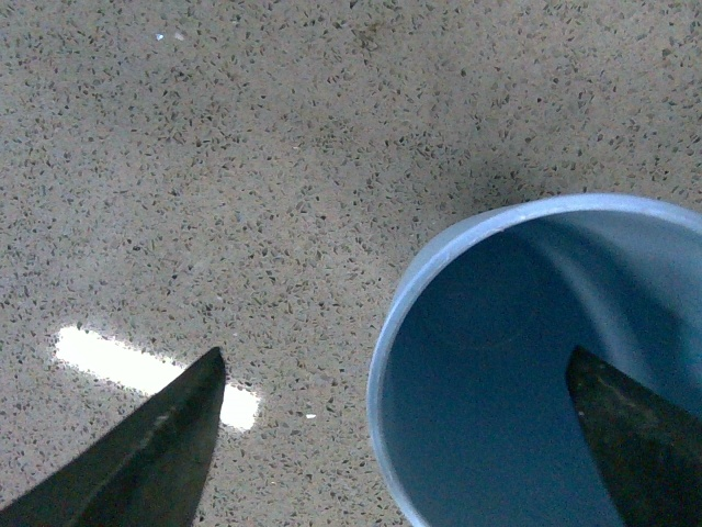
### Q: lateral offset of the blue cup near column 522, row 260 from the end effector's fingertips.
Right by 2.4 in

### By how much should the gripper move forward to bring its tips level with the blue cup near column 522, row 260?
Approximately 3.1 in

